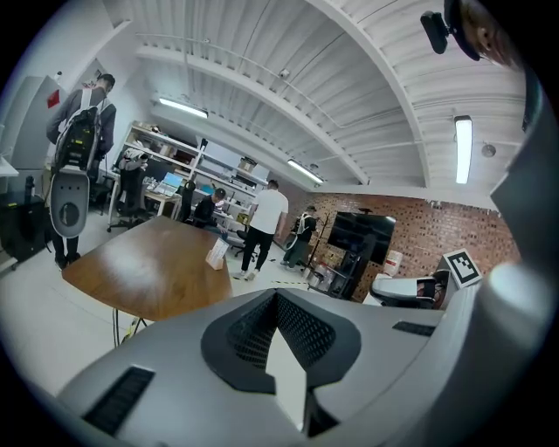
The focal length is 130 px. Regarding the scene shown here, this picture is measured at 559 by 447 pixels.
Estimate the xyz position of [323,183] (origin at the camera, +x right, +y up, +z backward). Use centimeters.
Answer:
(167.1, 130.9, -445.1)

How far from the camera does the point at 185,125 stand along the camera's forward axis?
256.7 cm

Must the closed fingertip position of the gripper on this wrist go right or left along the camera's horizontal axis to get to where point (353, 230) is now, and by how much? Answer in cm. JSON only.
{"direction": "right", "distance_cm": 136.7}

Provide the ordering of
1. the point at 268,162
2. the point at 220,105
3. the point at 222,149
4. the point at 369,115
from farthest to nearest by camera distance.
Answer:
the point at 222,149, the point at 268,162, the point at 220,105, the point at 369,115

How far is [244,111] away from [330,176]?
3150 millimetres

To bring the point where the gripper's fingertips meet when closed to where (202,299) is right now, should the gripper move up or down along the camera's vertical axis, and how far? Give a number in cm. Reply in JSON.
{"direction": "down", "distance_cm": 22.0}

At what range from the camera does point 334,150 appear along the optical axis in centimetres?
230.3

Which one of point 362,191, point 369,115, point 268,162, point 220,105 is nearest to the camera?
point 369,115

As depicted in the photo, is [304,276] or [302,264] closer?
[304,276]

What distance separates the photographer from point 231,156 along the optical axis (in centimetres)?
498.9

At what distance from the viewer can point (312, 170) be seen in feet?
13.674

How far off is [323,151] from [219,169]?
338.5 centimetres

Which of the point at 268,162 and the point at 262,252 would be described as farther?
the point at 268,162

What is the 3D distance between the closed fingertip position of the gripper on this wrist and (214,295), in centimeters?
45.9

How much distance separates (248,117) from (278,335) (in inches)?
147.29

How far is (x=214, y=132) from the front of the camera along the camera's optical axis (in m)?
2.959

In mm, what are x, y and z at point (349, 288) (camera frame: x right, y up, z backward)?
(1526, -1423, -2366)

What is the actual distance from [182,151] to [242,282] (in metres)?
3.463

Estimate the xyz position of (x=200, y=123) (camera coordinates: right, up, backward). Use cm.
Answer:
(-200.4, 256.2, -272.6)

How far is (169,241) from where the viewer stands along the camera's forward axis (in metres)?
0.643

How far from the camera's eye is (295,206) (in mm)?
5395

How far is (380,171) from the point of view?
250.2 centimetres

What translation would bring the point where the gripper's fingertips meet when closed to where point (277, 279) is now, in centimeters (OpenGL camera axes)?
(0.6, -107.7, -226.9)

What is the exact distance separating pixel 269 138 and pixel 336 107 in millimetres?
1963

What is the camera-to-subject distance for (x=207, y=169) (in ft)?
13.389

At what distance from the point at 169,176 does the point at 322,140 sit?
114.11 inches

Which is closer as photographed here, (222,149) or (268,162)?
(268,162)
